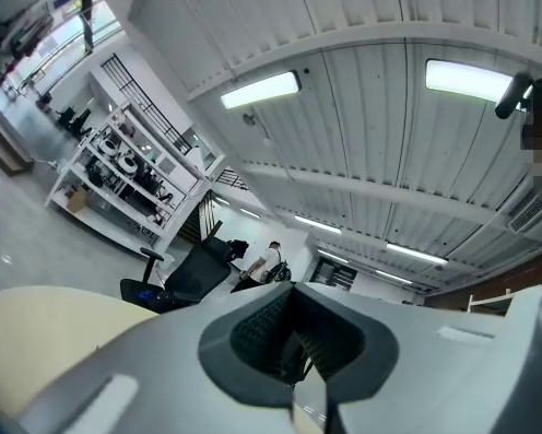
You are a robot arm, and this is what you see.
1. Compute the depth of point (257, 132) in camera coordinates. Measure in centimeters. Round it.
262 centimeters.
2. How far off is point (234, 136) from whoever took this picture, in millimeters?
Approximately 3091 millimeters.
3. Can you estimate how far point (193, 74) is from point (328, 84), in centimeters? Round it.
Straight line: 222 centimeters.
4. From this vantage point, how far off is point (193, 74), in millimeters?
Approximately 2032 millimeters.
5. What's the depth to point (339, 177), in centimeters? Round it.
Estimated at 243 centimeters.
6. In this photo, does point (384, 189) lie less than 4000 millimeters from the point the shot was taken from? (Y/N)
Y.
